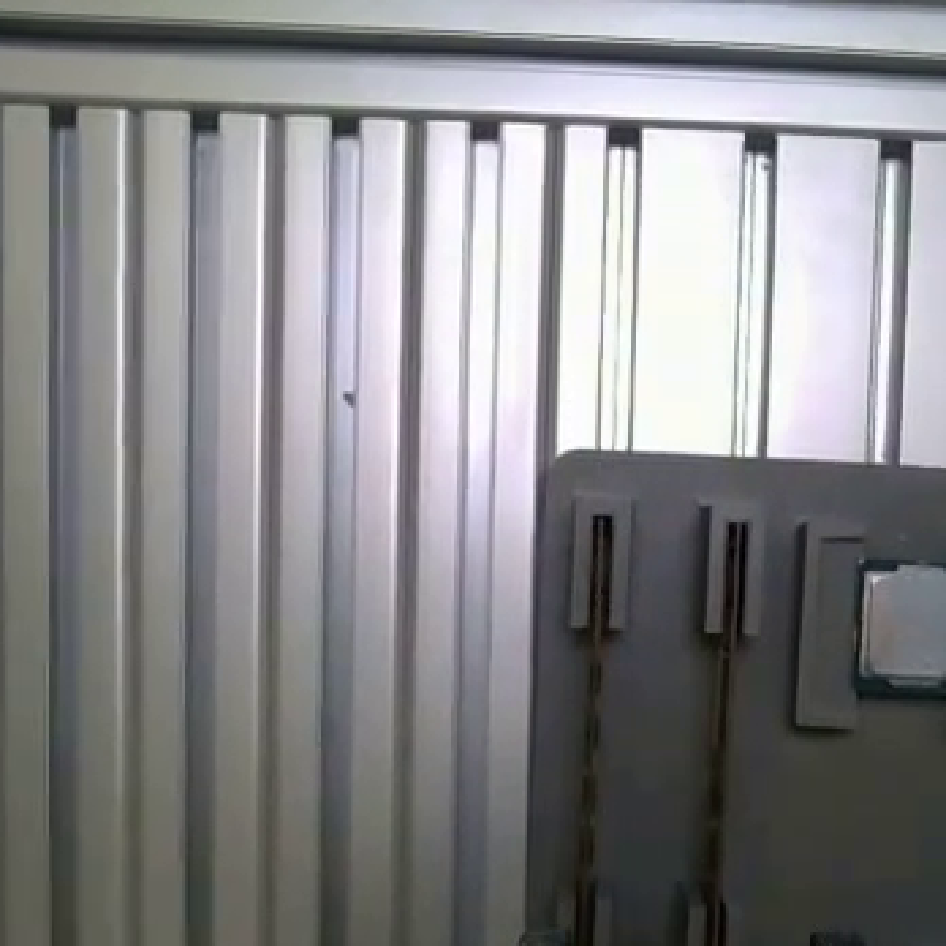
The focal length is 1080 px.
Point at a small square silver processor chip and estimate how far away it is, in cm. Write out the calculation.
Location: (920, 632)
Endpoints: (916, 690), (922, 563)
Apparent span = √((922 − 916)² + (690 − 563)²) = 127 px
Physical span ≈ 3.6 cm
Distance from the camera = focal length × physical span / apparent span = 1080 × 3.6 / 127 = 30.6 cm
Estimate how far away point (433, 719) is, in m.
0.32
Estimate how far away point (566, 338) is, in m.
0.31
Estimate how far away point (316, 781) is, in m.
0.32
